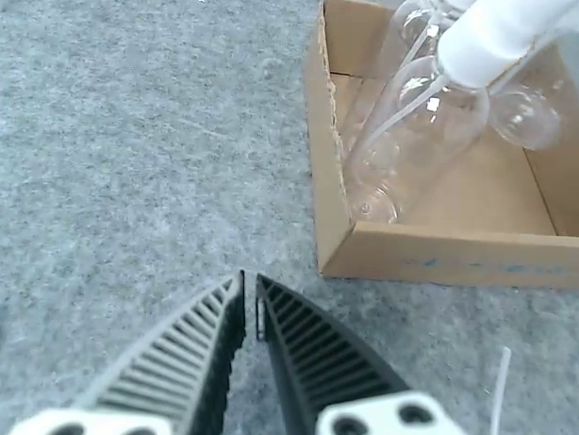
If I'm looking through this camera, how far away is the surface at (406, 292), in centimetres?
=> ~21.1 cm
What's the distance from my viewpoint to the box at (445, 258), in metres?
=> ~0.192 m
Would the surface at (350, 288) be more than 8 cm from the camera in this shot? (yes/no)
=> yes
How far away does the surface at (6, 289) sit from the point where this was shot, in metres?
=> ~0.171 m
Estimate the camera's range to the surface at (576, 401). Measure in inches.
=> ~8.2 in
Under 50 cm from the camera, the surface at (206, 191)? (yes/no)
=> yes
